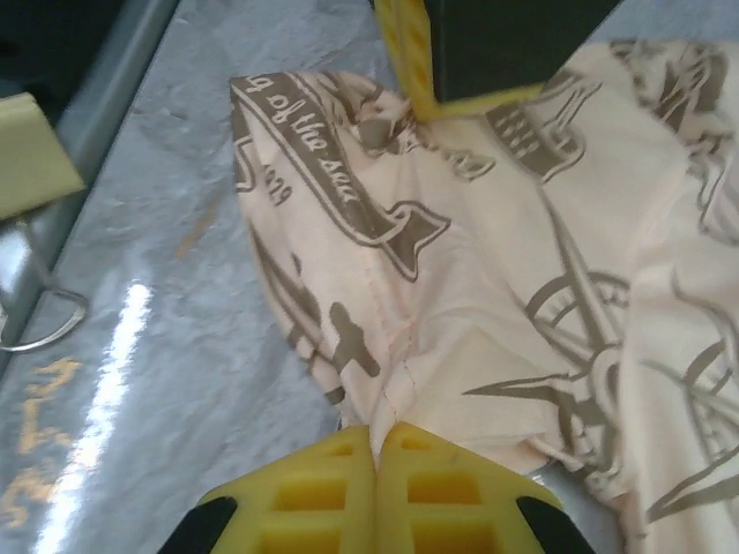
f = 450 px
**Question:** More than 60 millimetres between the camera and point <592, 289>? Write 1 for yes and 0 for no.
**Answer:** 1

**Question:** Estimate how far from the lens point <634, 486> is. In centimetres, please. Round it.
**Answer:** 12

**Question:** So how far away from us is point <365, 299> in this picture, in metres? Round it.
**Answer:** 0.12

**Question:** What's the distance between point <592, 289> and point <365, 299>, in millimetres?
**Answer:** 75

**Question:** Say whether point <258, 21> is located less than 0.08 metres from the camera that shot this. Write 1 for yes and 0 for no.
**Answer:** 0

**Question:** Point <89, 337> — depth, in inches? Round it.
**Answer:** 4

